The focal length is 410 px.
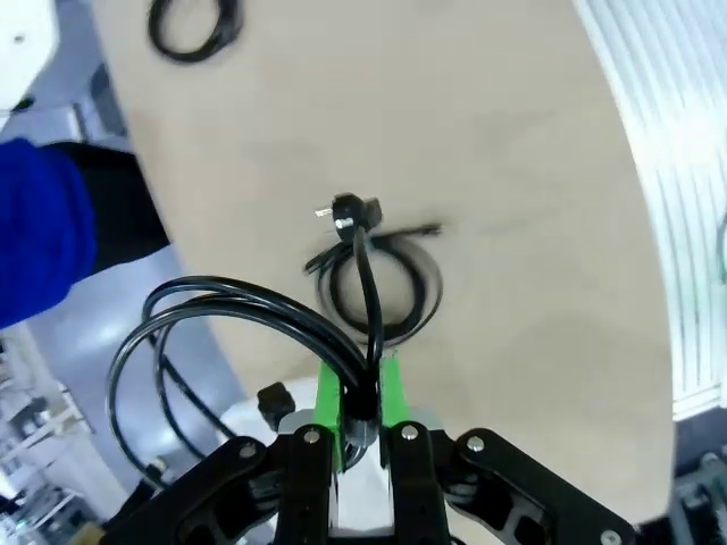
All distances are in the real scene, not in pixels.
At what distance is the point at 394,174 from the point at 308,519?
1.298ft

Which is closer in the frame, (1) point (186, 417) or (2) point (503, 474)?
(2) point (503, 474)

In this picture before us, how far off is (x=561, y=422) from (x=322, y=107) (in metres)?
0.484

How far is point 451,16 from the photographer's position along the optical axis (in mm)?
358

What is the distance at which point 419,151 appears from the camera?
417mm

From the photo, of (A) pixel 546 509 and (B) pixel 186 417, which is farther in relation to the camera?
(B) pixel 186 417

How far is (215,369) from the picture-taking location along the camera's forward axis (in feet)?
5.981

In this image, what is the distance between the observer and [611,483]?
18.63 inches

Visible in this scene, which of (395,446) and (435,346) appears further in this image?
(435,346)

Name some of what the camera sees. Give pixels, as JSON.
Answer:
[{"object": "coiled cable", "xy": [364, 285]}]

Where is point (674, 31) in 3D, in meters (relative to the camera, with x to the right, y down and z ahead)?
(0.448, -0.358, 0.385)

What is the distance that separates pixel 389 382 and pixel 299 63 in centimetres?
40.9

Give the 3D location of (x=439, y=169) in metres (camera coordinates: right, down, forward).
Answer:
(0.080, -0.116, 0.418)

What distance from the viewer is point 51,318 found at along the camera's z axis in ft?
7.173

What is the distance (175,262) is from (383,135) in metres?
1.533

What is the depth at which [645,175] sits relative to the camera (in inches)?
18.70

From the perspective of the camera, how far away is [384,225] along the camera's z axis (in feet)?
1.490

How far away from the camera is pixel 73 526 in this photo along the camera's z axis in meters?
2.826
